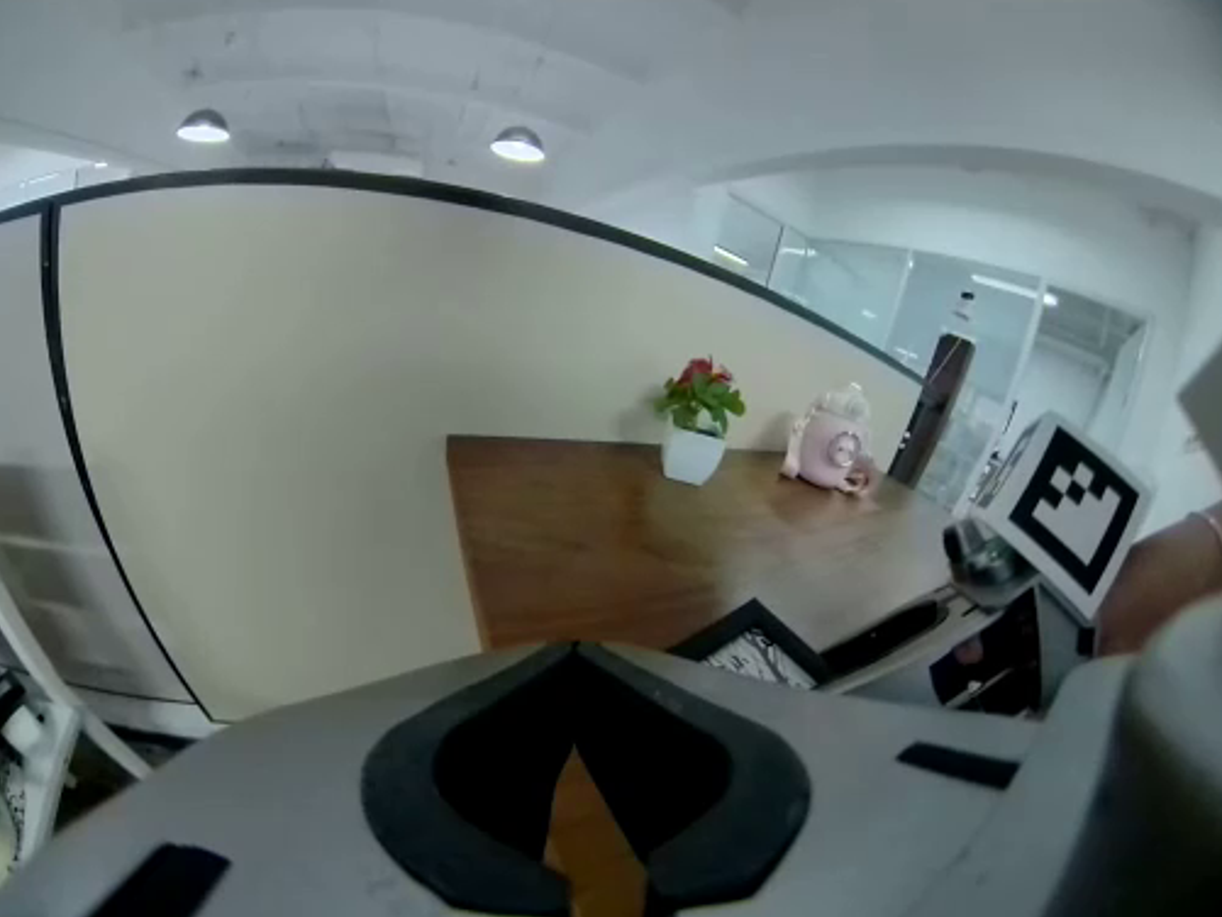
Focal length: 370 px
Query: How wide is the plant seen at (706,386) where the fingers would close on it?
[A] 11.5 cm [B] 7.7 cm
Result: B
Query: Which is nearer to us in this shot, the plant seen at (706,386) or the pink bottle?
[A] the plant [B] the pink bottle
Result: A
